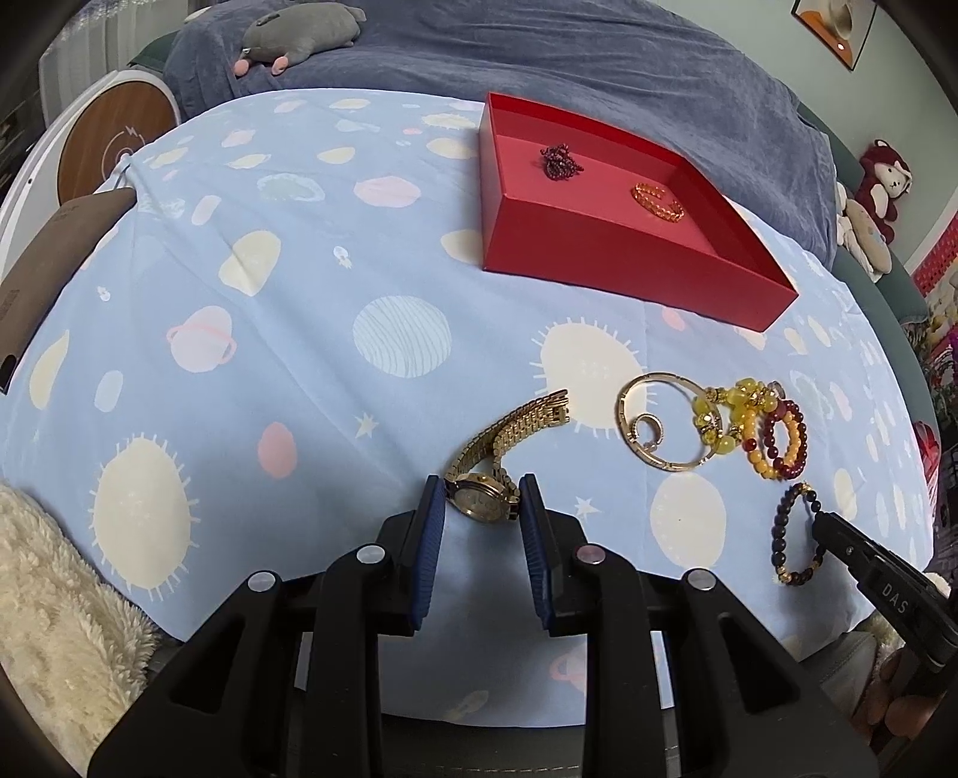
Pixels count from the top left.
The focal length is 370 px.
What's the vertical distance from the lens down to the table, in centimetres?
It's 13.2 cm up.
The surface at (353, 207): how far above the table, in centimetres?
Its height is 0.0 cm.
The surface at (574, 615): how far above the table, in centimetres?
It's 5.8 cm up.
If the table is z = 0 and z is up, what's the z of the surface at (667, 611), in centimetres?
Its height is 6.3 cm.
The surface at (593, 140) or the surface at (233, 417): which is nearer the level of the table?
It's the surface at (233, 417).
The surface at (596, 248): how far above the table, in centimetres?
It's 3.1 cm up.
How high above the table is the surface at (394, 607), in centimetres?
It's 5.1 cm up.
